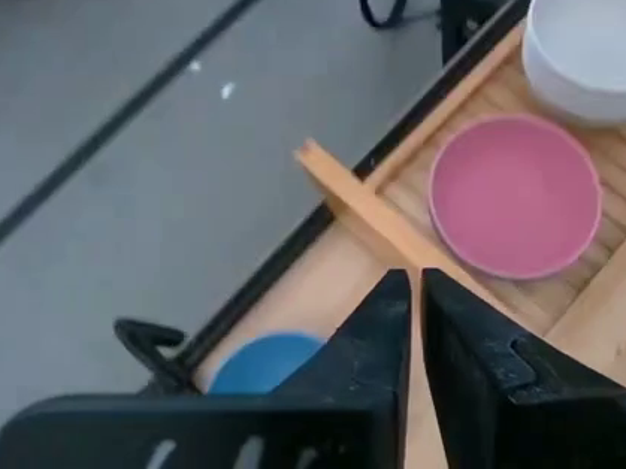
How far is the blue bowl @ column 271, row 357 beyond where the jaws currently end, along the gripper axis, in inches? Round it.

11 inches forward.

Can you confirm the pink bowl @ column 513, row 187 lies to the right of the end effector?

yes

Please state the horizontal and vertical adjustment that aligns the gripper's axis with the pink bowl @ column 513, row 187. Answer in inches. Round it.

The gripper should go 5 inches right and 3 inches down.

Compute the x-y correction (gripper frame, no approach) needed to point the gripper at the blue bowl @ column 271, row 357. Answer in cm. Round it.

The alignment correction needed for the blue bowl @ column 271, row 357 in gripper coordinates is 11 centimeters left and 23 centimeters down.

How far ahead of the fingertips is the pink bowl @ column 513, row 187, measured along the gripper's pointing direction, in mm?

The pink bowl @ column 513, row 187: 346 millimeters.

